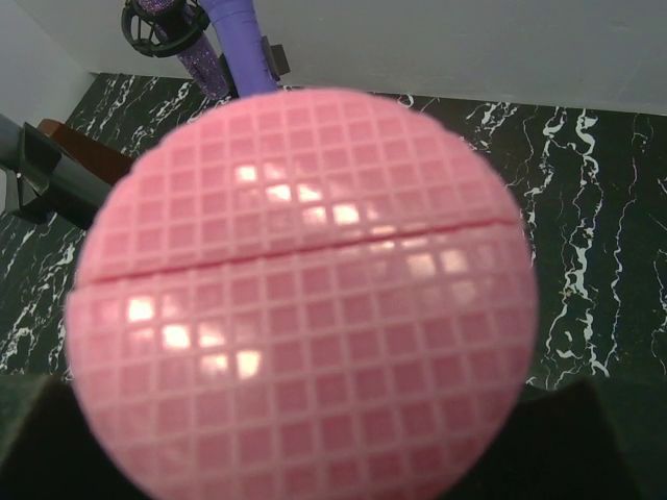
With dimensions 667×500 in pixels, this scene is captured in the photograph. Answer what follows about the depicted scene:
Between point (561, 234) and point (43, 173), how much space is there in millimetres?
535

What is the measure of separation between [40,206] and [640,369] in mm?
572

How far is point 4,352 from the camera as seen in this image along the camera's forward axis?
25.66 inches

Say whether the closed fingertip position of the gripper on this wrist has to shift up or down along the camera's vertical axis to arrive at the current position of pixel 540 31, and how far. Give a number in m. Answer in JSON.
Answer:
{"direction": "up", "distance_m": 0.290}

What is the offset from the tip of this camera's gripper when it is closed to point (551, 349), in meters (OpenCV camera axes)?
(0.239, 0.084, 0.293)

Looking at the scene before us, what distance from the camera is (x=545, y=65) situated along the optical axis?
0.526 m

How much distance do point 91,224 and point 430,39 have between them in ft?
1.572

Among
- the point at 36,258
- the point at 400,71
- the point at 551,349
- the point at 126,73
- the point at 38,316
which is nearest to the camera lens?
the point at 551,349

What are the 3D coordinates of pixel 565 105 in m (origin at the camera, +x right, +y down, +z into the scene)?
(0.324, -0.208, 0.567)

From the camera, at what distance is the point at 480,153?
0.570 metres

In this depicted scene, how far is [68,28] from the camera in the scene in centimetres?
81.9

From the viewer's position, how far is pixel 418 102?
2.090 feet

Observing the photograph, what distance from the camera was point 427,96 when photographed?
637 millimetres

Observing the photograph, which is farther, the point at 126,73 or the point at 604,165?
the point at 126,73

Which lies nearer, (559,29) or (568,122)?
(559,29)

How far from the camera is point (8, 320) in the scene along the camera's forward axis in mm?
678

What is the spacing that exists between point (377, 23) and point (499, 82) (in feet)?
0.626

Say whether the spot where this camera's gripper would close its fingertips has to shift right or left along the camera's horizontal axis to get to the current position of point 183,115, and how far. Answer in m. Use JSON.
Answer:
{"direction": "left", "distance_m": 0.286}

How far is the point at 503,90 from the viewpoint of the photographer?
0.583 m

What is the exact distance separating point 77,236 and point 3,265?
0.160 meters

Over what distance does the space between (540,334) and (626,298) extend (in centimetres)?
10.1

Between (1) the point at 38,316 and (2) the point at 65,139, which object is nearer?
(2) the point at 65,139

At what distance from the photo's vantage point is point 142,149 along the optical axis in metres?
0.770

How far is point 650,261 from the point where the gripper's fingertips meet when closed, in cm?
46.8

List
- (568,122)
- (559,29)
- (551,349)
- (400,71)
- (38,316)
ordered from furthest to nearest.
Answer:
(38,316)
(400,71)
(568,122)
(559,29)
(551,349)

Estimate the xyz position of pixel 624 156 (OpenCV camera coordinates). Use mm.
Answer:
(368, -123, 511)

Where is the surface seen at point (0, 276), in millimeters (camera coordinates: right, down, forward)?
(-602, 40, 729)
